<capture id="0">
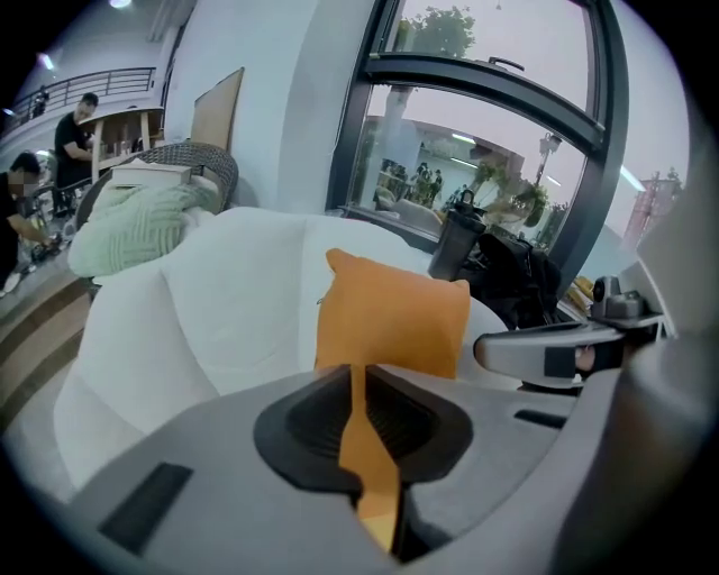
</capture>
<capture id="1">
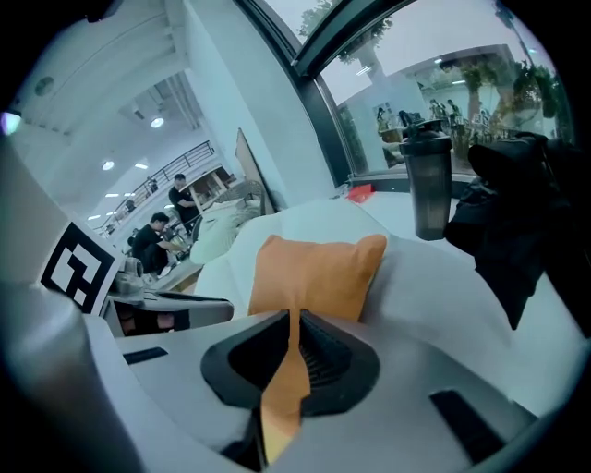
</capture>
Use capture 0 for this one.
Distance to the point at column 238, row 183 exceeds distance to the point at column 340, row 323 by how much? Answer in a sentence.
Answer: Compared with the point at column 340, row 323, the point at column 238, row 183 is farther from the lens by 0.381 m.
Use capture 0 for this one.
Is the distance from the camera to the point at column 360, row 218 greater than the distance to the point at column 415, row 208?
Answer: no
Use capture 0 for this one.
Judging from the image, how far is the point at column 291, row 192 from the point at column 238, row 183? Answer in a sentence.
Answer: distance from the point at column 291, row 192 to the point at column 238, row 183 is roughly 0.281 m
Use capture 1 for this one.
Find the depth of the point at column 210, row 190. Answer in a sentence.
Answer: Seen from the camera, the point at column 210, row 190 lies at a depth of 1.715 m.
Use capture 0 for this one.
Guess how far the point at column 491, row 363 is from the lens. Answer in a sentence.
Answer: From the lens, the point at column 491, row 363 is about 0.100 m away.
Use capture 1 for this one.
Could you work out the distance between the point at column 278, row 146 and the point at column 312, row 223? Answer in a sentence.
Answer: The actual distance between the point at column 278, row 146 and the point at column 312, row 223 is close to 0.454 m.
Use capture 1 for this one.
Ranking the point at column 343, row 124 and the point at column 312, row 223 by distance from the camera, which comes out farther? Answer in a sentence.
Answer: For the point at column 343, row 124 versus the point at column 312, row 223, the deeper object is the point at column 343, row 124.
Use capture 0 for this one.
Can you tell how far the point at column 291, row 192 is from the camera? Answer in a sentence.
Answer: The range from the camera to the point at column 291, row 192 is 0.487 m.
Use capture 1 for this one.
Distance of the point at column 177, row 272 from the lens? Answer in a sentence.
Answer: The picture puts the point at column 177, row 272 at a depth of 1.447 m.
